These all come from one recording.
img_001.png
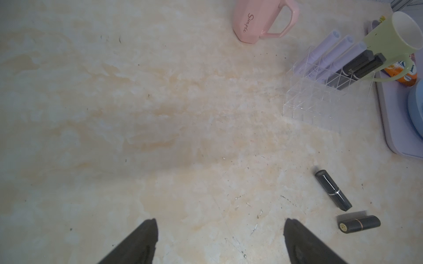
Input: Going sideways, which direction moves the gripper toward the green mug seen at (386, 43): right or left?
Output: right
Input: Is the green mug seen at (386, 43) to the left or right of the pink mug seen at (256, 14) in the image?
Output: right
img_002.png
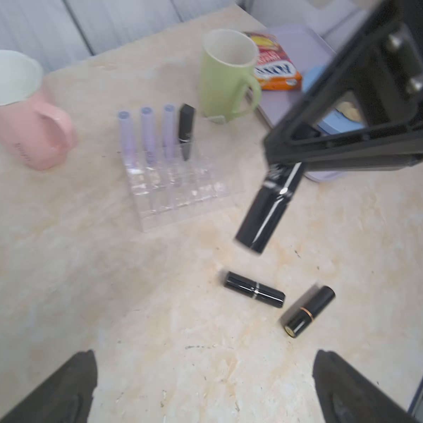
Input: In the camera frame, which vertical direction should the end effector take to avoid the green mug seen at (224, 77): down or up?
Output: down
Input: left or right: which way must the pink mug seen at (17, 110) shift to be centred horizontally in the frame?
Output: right
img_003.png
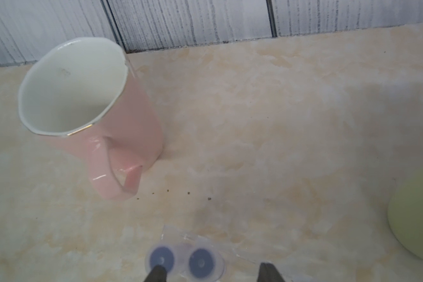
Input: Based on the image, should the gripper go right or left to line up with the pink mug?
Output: left
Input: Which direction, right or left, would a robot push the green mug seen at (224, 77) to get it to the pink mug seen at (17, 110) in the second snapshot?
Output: left
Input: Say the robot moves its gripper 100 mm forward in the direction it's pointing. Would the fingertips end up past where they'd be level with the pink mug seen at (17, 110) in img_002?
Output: nope
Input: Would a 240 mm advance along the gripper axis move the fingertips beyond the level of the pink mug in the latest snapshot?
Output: yep
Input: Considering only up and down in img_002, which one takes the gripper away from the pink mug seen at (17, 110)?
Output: down
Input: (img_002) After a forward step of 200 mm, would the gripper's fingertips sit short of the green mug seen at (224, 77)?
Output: yep
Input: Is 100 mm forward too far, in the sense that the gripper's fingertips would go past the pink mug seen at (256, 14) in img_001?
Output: nope
